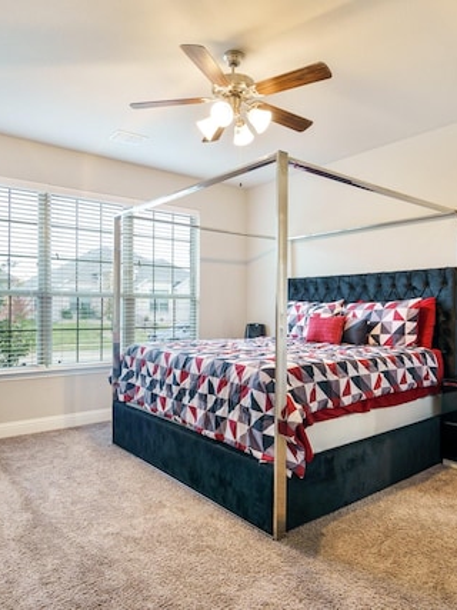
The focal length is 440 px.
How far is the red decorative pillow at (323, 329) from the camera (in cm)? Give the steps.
Edges: (307, 328), (344, 328)
True span ≈ 32.5 cm
Span in the image = 344 - 307 = 37 px
Depth = focal length * true span / span in the image = 440 * 32.5 / 37 = 386.5 cm
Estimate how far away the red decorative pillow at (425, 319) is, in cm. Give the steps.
Edges: (424, 298), (429, 348)
True span ≈ 40.1 cm
Span in the image = sqrt((429 - 424)^2 + (348 - 298)^2) = 50 px
Depth = focal length * true span / span in the image = 440 * 40.1 / 50 = 352.9 cm
